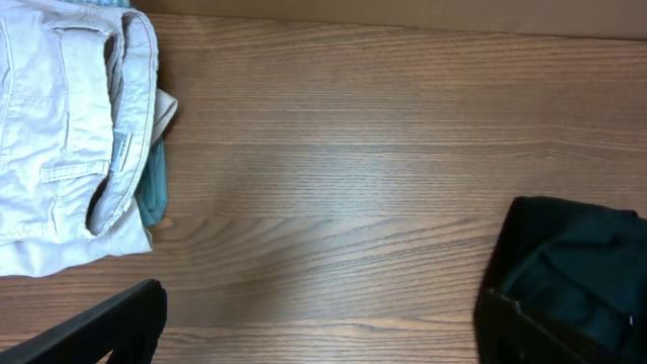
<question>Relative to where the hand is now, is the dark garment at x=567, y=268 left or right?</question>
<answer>right</answer>
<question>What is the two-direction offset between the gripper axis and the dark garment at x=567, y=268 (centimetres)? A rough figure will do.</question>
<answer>right by 28; down by 18</answer>
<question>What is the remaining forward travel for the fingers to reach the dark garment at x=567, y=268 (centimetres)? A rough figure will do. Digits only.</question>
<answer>22</answer>
